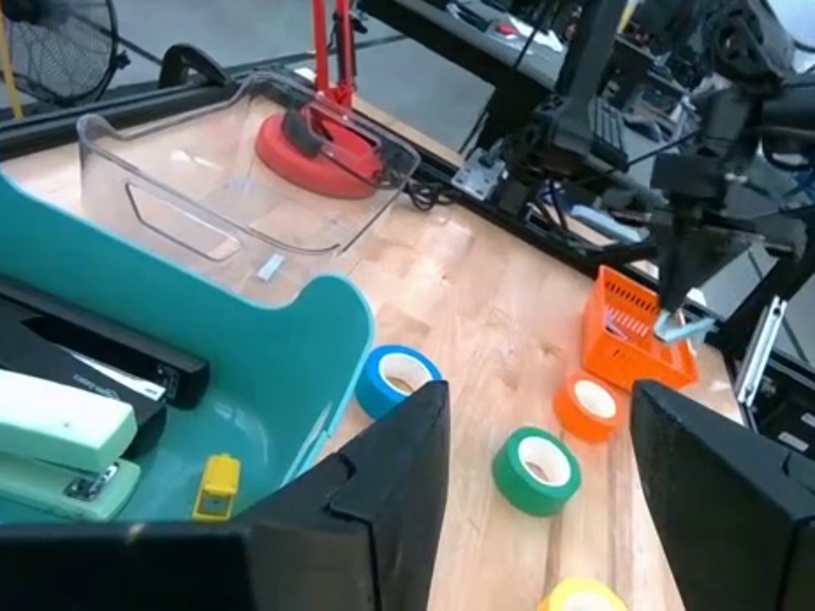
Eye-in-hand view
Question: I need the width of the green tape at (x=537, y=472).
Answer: About 5.7 centimetres.

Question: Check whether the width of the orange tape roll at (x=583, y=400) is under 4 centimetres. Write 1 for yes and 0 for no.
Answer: 0

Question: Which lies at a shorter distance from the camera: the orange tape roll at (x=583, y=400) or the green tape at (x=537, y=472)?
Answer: The green tape.

